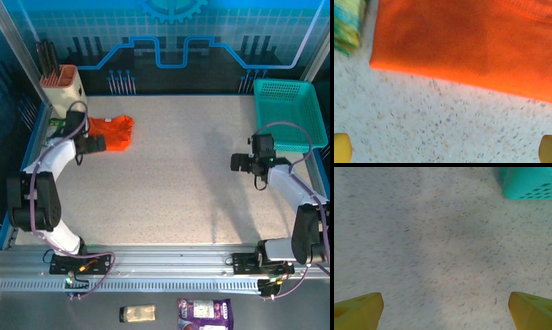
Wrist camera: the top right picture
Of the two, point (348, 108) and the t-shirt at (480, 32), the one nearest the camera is the t-shirt at (480, 32).
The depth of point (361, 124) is 187 millimeters.
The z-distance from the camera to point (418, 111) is 187 millimeters.
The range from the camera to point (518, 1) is 155 millimeters.
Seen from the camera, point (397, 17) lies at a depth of 167 millimeters.
